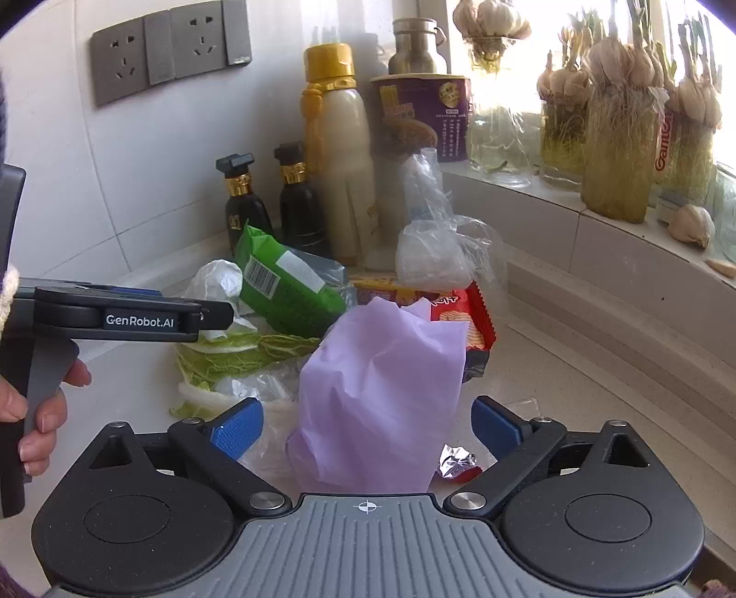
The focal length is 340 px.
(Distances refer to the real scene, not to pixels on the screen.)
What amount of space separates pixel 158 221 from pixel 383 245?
0.808 feet

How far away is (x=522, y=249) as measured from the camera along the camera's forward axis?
0.882ft

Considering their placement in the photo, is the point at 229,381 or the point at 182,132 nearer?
the point at 229,381

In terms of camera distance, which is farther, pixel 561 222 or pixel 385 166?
pixel 385 166

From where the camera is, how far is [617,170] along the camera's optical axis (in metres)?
0.18

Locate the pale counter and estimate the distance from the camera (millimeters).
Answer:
[575,391], 213 millimeters

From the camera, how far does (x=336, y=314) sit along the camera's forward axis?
0.23 metres

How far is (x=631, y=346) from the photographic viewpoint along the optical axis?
0.647 ft

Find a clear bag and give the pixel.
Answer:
(437,253)

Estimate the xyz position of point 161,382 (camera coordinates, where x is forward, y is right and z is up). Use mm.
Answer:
(263, -187, -57)

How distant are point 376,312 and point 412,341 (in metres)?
0.03

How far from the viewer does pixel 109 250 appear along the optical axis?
28.1cm

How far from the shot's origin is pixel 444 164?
0.33 meters

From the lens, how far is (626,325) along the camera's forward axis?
19.7 centimetres

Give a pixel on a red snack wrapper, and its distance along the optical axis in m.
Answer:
[479, 322], 0.196 m

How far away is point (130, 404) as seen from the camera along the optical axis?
24.3cm

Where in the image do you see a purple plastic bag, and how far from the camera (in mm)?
(382, 391), 157 mm

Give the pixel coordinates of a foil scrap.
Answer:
(456, 462)

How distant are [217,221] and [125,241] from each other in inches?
4.25

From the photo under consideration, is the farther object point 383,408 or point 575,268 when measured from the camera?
point 575,268

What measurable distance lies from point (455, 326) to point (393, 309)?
0.110 ft

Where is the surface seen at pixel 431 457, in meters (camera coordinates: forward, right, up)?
(0.142, 0.027, -0.061)
